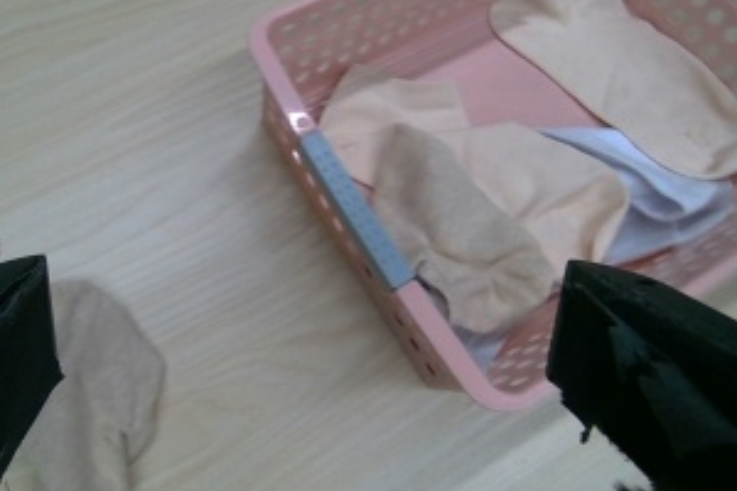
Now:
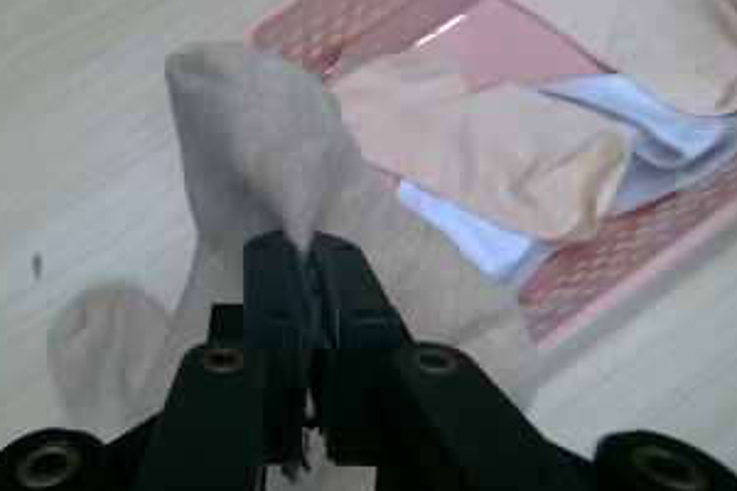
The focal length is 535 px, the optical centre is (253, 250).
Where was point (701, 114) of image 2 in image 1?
[692, 176]
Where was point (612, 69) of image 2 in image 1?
[608, 124]
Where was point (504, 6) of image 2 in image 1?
[508, 52]
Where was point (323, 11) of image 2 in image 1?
[338, 20]
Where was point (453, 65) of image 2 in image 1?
[456, 99]
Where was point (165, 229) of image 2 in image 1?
[143, 229]
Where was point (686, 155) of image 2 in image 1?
[684, 210]
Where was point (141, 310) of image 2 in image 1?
[105, 313]
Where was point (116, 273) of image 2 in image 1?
[83, 270]
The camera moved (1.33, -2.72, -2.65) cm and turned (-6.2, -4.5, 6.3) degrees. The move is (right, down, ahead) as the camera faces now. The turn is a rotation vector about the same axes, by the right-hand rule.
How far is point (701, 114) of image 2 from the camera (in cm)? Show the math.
Same point in image 1: (692, 176)
Lens distortion: small
Without the rotation = (692, 176) rotated by (6.2, 4.5, -6.3) degrees = (765, 53)
Shift in x = 765 - 701 = 64 px
Pixels from centre = 765 - 253 = 512 px
Depth = (focal length · move right - pixels from centre · move ahead) / shift = (535 · 1.33 - 512 · (-2.65)) / 64 = (711.55 - (-1356.8)) / 64 = 2068.35 / 64 = 32.3 cm
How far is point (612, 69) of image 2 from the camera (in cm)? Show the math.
Same point in image 1: (608, 124)
Lens distortion: small
Without the rotation = (608, 124) rotated by (6.2, 4.5, -6.3) degrees = (666, 7)
Shift in y = 7 - 69 = -62 px
Pixels from centre = 7 - 250 = -243 px
Depth = (focal length · move down - pixels from centre · move ahead) / shift = (535 · (-2.72) - (-243) · (-2.65)) / (-62) = (-1455.2 - 643.95) / (-62) = -2099.15 / (-62) = 33.9 cm
